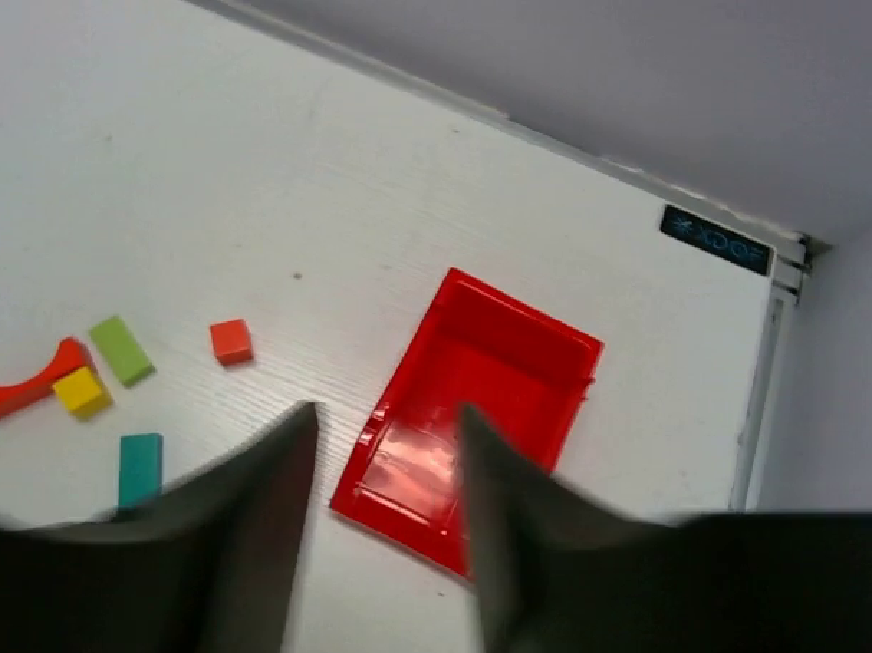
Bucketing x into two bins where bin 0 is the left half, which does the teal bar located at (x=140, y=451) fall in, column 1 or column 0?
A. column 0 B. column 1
A
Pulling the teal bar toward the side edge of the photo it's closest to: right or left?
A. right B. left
B
